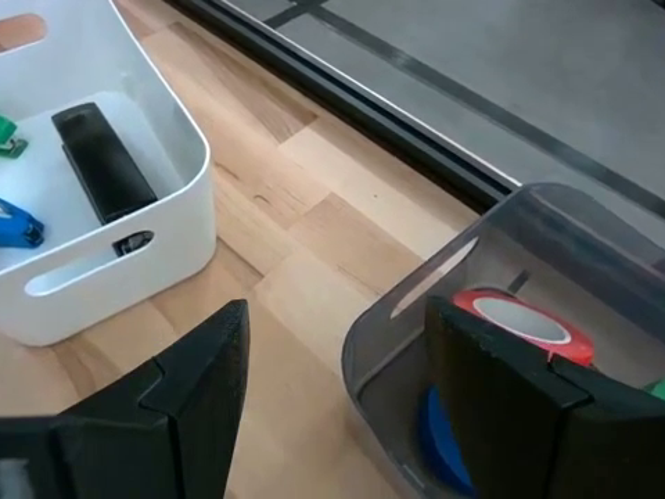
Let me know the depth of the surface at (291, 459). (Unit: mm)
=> The camera is 211 mm from the surface at (291, 459).
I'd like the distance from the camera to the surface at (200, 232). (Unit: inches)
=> Depth: 8.9 in.
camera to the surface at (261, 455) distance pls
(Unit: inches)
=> It's 8.3 in away.
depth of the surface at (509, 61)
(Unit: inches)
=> That's 71.3 in.
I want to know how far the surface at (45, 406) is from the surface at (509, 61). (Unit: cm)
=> Estimated: 197.8 cm.
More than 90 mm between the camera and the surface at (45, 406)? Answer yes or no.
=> Yes
